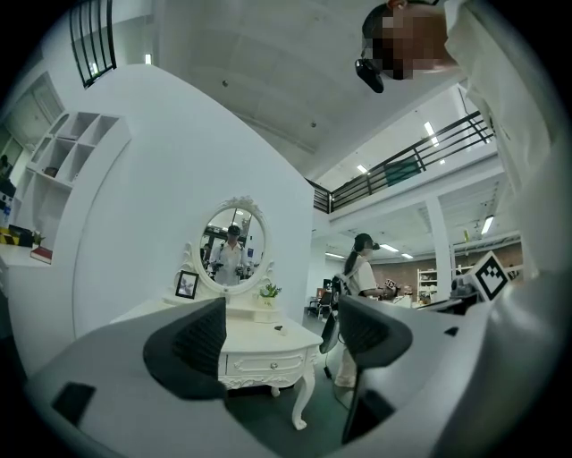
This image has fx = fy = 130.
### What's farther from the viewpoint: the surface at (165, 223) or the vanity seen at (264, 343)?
the surface at (165, 223)

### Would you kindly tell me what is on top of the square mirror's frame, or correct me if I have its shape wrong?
The mirror is oval, not square.

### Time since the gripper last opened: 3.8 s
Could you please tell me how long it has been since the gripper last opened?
It has been 3.8 seconds since the gripper last opened.

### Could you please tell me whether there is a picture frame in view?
Yes, there is.

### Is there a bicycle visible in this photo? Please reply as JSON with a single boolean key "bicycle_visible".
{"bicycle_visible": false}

